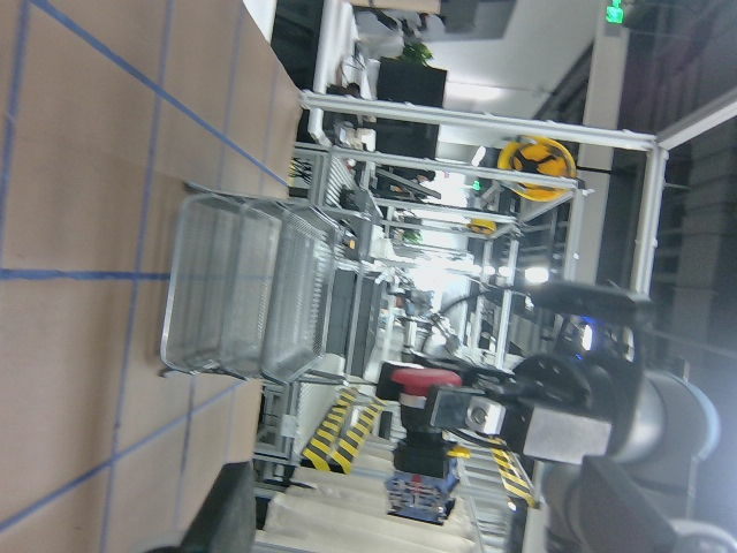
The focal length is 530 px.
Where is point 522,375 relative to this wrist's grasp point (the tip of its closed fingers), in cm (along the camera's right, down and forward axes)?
(10.0, 1.4, 23.8)

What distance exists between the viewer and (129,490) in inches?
30.08

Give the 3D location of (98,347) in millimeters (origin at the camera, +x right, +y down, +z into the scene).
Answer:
(-324, 82, 633)

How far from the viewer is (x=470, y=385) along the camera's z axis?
0.373 meters

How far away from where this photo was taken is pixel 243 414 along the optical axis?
1.288m

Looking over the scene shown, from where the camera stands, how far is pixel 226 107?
2.968 ft

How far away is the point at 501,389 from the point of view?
341 mm

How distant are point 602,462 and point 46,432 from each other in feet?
1.946

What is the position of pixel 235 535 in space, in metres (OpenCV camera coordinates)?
(-0.032, 0.061, 0.126)

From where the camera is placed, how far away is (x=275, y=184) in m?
1.268

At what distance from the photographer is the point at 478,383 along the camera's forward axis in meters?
0.364

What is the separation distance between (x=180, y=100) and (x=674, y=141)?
43.95 inches

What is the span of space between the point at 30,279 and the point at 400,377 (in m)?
0.379

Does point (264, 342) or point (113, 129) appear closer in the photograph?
point (113, 129)

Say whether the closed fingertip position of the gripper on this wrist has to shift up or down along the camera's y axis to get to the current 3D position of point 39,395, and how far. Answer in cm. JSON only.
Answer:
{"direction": "down", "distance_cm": 6.1}

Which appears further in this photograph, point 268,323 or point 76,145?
point 268,323

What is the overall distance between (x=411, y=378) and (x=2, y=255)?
0.377 m

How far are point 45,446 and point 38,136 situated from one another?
0.317 meters

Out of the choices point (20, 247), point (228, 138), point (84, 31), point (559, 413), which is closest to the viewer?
point (559, 413)

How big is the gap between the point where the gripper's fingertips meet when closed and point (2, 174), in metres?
0.458

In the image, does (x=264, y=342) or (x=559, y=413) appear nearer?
(x=559, y=413)

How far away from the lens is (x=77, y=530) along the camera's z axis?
2.106 feet

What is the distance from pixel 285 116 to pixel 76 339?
32.18 inches

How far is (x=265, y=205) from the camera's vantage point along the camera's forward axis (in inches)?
31.54

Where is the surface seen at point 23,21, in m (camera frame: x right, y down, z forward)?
(-0.292, -0.216, 0.445)

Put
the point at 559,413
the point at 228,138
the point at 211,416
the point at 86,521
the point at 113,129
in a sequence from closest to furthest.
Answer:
the point at 559,413
the point at 113,129
the point at 86,521
the point at 228,138
the point at 211,416

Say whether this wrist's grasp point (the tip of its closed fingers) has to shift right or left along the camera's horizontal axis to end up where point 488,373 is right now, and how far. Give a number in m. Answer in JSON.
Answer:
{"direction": "right", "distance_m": 0.071}
